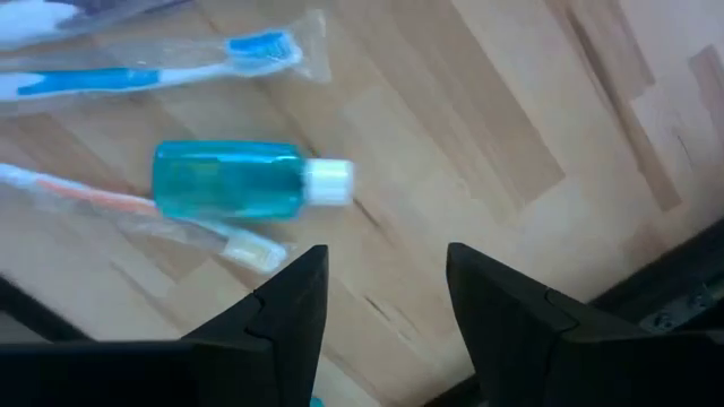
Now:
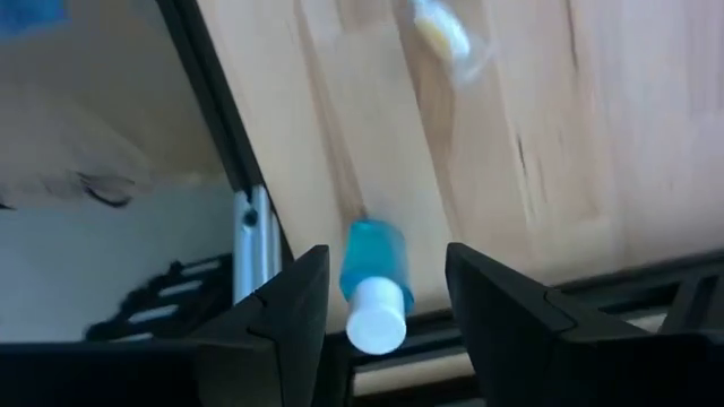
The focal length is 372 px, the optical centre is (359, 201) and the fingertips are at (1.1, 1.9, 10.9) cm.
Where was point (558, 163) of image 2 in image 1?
[410, 301]
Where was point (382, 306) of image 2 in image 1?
out of view
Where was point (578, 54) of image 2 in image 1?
[378, 222]
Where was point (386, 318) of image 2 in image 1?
out of view
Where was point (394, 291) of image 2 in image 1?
out of view
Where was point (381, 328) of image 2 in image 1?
out of view
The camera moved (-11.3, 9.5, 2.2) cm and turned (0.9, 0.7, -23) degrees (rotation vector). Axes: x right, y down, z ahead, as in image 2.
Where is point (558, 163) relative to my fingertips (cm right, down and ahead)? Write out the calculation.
In image 1: (410, 301)
Lens distortion: small
Corrected for the turn = (410, 301) rotated by (-0.9, -0.7, 23) degrees = (361, 318)
Shift in x = 361 - 558 = -197 px
Pixels from centre = 361 - 359 = 2 px
Depth = (focal length · move right - pixels from centre · move ahead) / shift = (372 · (-11.3) - 2 · 2.2) / (-197) = (-4203.6 - 4.4) / (-197) = -4208 / (-197) = 21.4 cm
Right of the camera = (x - centre x) · depth / focal length = (558 - 359) · 21.4 / 372 = 11.4 cm
Down from the camera = (y - centre y) · depth / focal length = (163 - 201) · 21.4 / 372 = -2.2 cm
Offset = (right, down, depth) - fingertips = (11.4, -2.2, 21.4) - (1.1, 1.9, 10.9) = (10.3, -4.1, 10.5) cm
Between the fingers? no
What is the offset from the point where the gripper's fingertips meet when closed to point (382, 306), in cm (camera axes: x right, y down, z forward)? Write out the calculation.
In image 1: out of view, so can't triangulate
Depth by eye ≈ 15.2 cm
Right of the camera = (x - centre x) · depth / focal length = (382 - 359) · 15.2 / 372 = 0.9 cm
Down from the camera = (y - centre y) · depth / focal length = (306 - 201) · 15.2 / 372 = 4.3 cm
Offset = (right, down, depth) - fingertips = (0.9, 4.3, 15.2) - (1.1, 1.9, 10.9) = (-0.2, 2.4, 4.3) cm
Between the fingers? no
